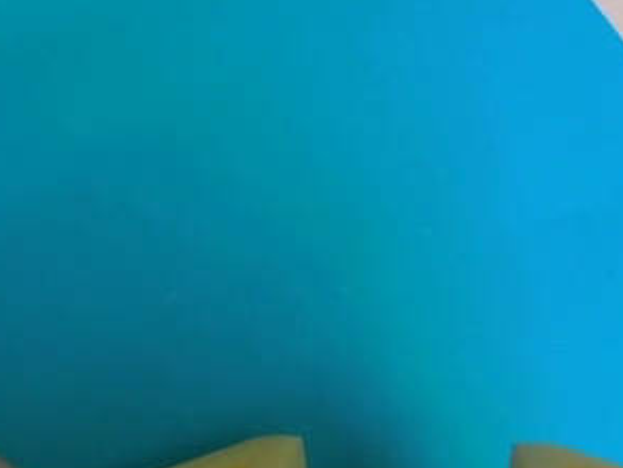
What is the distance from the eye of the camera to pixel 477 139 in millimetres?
116

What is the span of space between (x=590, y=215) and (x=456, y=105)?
1.20 inches

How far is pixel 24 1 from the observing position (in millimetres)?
88

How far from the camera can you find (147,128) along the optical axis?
0.307 ft

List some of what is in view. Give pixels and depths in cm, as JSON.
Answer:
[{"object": "paper", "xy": [268, 84], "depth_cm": 10.1}]

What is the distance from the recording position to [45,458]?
0.088 m

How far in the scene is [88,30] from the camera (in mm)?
91

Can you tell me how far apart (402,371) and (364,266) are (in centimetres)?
1.5

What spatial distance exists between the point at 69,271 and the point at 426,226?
0.151ft

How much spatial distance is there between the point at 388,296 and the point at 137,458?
3.6 centimetres

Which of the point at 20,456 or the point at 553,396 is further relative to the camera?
the point at 553,396

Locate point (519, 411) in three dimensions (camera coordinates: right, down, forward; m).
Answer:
(0.030, 0.025, 0.119)

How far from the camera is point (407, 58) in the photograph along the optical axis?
11.1 cm

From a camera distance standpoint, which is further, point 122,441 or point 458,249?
point 458,249

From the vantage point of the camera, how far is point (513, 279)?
11.9 cm

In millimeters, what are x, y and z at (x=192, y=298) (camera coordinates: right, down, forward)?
(-13, 7, 96)

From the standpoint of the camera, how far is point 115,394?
0.301 ft
